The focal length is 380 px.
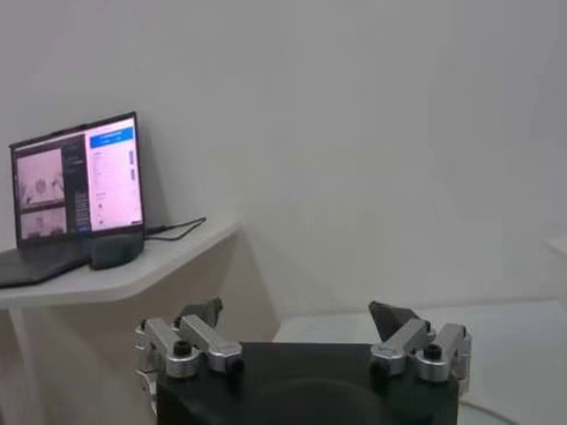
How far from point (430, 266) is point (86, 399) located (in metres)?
0.953

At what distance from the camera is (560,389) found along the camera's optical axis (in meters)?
0.431

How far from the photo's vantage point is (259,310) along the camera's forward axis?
0.798 metres

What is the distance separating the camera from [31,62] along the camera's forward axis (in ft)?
2.794

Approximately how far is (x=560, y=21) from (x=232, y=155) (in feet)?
1.876

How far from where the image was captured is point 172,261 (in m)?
0.533

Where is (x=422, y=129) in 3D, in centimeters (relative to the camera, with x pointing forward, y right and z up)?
(64.2, 23.4, 13.9)

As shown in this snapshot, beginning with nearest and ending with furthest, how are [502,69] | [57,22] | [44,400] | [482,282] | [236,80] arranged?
1. [502,69]
2. [482,282]
3. [236,80]
4. [57,22]
5. [44,400]

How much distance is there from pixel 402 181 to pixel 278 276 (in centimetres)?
30.3

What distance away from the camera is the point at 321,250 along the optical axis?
732 millimetres

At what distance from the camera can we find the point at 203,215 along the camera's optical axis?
0.796 metres

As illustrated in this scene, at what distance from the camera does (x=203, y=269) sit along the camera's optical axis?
0.819 metres

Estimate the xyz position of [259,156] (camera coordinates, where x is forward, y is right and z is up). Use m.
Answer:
(0.737, -0.047, 0.108)

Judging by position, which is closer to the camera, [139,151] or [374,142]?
[374,142]

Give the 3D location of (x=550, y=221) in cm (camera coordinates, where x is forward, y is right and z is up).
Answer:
(60.8, 43.0, -1.4)

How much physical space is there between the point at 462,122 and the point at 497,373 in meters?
0.380

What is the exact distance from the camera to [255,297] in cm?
79.4

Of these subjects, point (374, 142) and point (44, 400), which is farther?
point (44, 400)

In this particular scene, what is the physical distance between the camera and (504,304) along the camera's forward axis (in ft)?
2.100

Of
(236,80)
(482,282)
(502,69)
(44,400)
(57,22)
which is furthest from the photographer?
(44,400)

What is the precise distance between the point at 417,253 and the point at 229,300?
399 mm

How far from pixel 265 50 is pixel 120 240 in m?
0.420

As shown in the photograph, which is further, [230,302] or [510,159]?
[230,302]
